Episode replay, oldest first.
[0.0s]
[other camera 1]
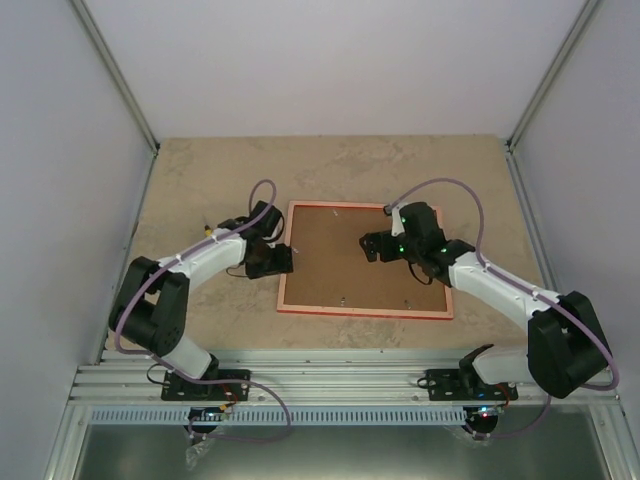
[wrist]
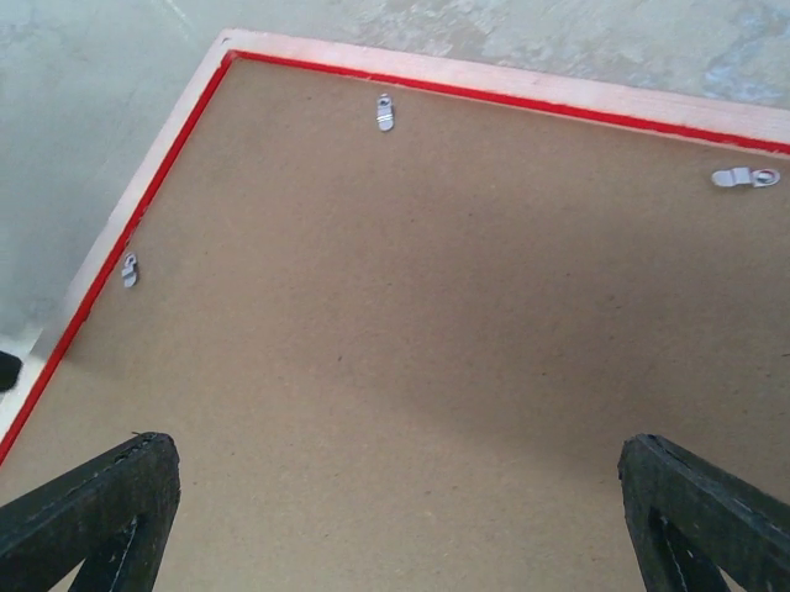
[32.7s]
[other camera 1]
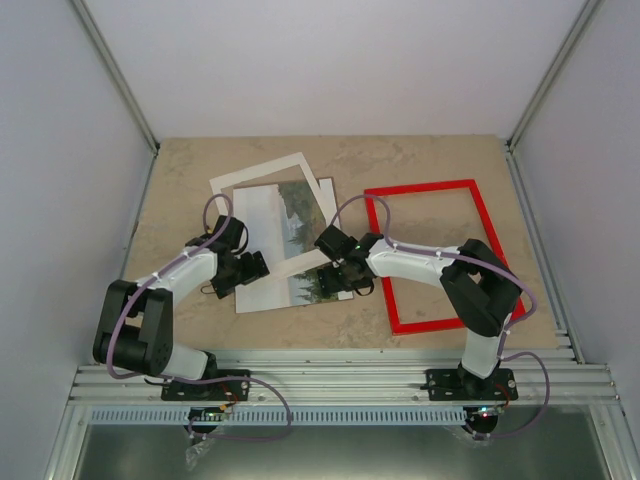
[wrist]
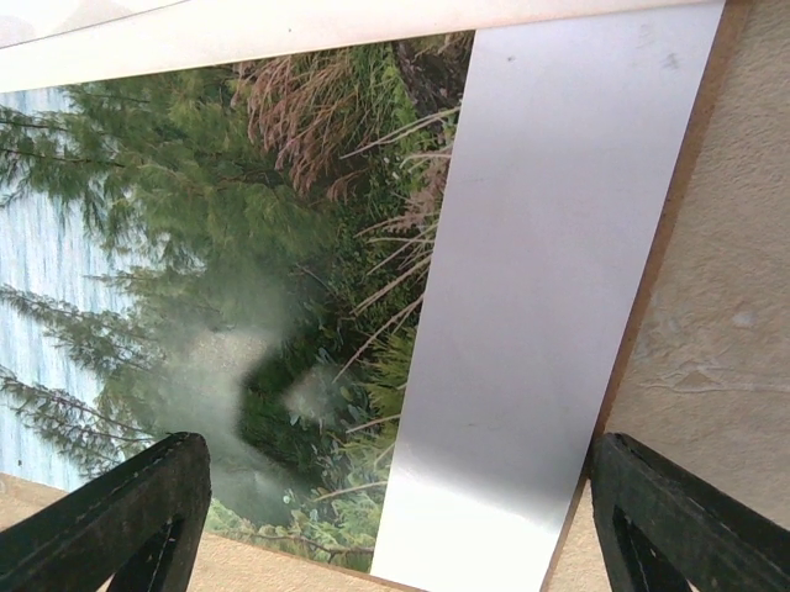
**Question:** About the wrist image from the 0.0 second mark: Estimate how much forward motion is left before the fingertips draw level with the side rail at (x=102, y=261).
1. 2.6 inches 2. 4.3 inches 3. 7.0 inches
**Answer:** 3.

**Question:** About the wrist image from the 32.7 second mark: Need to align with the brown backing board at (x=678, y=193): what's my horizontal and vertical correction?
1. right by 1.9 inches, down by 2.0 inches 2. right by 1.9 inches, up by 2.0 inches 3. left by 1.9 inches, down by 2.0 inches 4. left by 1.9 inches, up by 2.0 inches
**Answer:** 2.

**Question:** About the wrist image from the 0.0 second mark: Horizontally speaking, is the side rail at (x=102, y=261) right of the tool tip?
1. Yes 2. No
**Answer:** 2.

